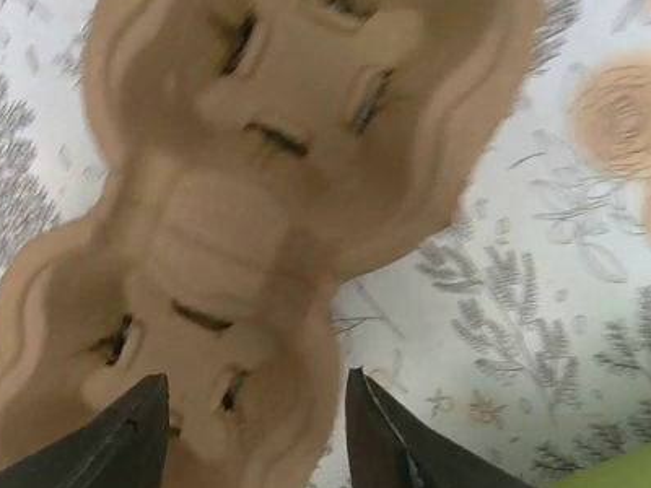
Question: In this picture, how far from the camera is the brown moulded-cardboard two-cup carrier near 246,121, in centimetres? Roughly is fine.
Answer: In camera coordinates, the brown moulded-cardboard two-cup carrier near 246,121 has a depth of 21 centimetres.

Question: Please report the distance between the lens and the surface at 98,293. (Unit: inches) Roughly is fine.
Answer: Seen from the camera, the surface at 98,293 lies at a depth of 8 inches.

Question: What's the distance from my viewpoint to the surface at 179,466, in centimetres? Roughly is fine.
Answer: The range from the camera to the surface at 179,466 is 22 centimetres.

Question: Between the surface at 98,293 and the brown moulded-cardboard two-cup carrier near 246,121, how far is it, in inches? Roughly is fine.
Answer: Measured point to point, the brown moulded-cardboard two-cup carrier near 246,121 and the surface at 98,293 are 3 inches apart.

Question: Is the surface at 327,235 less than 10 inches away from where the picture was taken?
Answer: yes

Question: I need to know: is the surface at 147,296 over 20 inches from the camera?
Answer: no

